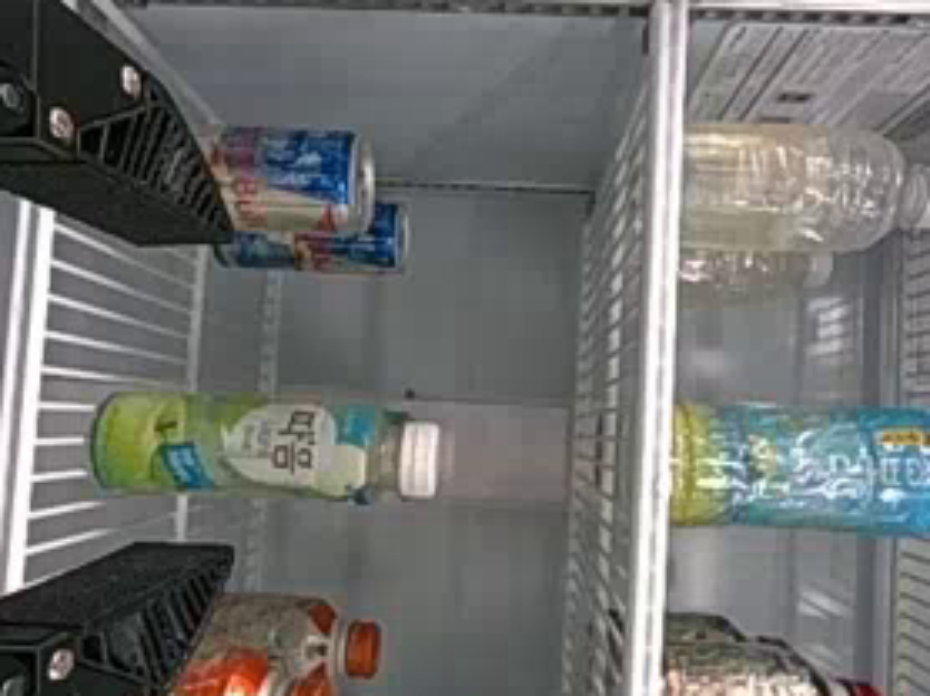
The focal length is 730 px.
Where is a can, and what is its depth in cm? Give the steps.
Location: (292, 175)
Edges: (292, 132), (292, 232)
Size in the image = 232 - 132 = 100 px
True size ≈ 5.0 cm
Depth = focal length × true size / size in the image = 730 × 5.0 / 100 = 36.5 cm
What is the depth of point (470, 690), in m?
0.643
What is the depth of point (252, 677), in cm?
36.0
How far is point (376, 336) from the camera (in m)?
0.671
